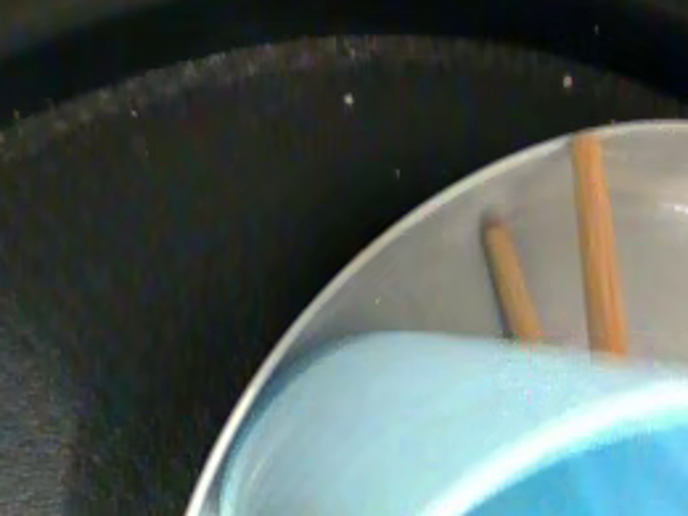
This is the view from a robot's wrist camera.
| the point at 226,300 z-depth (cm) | 15.3 |
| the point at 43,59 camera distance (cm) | 12.6 |
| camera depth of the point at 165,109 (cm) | 14.5 |
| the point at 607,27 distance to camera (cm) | 16.6 |
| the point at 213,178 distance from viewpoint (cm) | 15.0 |
